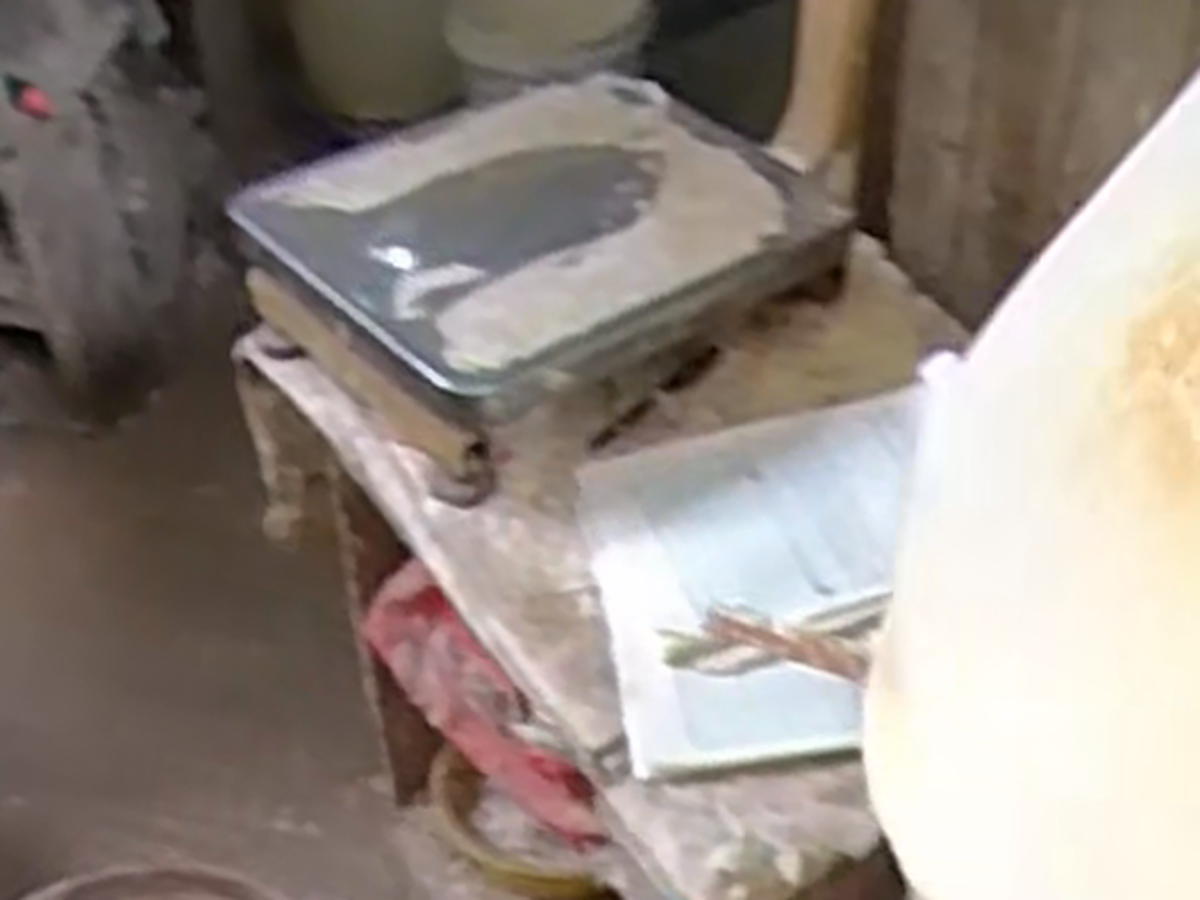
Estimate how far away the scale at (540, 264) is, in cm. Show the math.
Opposite edges: (229, 206), (850, 233)
Actual size ≈ 41.9 cm
Apparent size = sqrt((850 - 229)^2 + (233 - 206)^2) = 622 px
Focal length ≈ 1740 px
Distance from the camera = focal length * actual size / apparent size = 1740 * 41.9 / 622 = 117.2 cm
